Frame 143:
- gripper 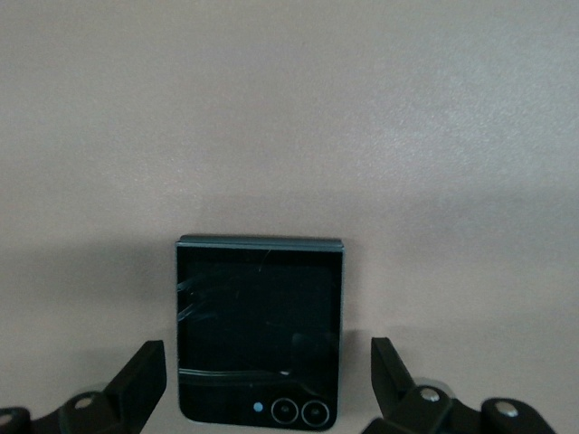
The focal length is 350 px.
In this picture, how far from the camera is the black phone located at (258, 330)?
14.8 cm.

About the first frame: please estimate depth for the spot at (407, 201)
15.4 cm.

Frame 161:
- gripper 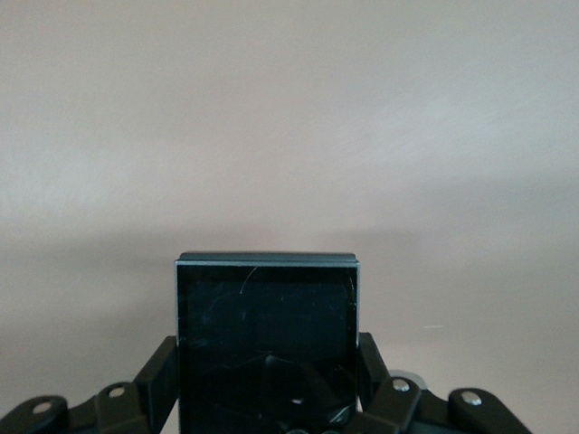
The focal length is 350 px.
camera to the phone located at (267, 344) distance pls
14.2 cm.

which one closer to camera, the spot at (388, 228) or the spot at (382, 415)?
The spot at (382, 415).

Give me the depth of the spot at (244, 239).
25.9 cm.

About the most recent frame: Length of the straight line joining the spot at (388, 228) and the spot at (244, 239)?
10.7 cm.

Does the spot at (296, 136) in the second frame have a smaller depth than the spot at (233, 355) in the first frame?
No.

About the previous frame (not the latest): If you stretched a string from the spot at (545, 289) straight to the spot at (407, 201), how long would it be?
7.2 cm.

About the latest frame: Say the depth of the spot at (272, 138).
25.3 cm.

